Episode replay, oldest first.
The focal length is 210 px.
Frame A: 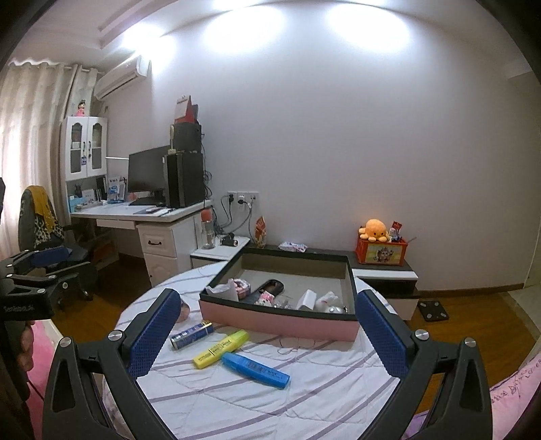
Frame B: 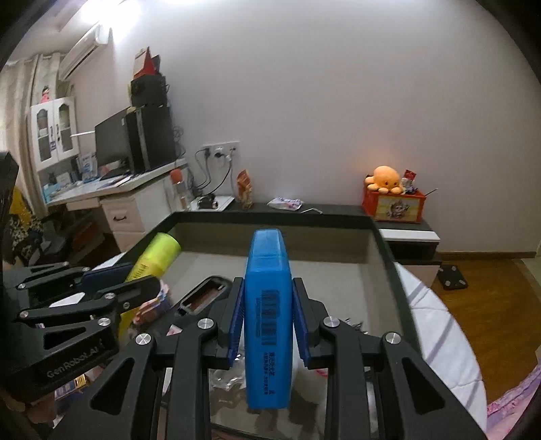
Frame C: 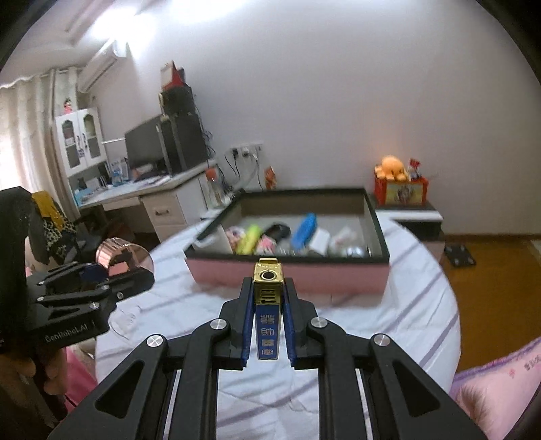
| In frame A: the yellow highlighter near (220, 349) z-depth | 0.3 m |
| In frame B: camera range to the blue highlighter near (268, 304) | 0.1 m |
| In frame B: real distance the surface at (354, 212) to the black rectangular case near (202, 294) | 1.1 m |
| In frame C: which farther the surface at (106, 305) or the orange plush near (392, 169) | the orange plush near (392, 169) |
